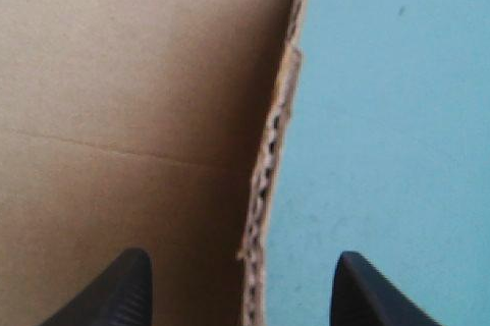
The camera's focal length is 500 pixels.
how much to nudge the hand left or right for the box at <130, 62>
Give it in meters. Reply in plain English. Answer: The TCP must translate sideways to align with the box at <130, 62>, by 0.038 meters left.
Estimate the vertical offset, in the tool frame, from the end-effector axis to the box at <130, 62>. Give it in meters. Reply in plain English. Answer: For the arm to point straight at the box at <130, 62>, its up/down shift in the gripper frame is 0.041 meters up.
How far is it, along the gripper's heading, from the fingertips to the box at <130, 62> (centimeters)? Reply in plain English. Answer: Moving straight along its axis, the tool tip reaches the level of the box at <130, 62> after 7.1 centimeters.
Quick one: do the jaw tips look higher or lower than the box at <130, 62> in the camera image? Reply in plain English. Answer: In the camera image, the jaw tips appear lower than the box at <130, 62>.
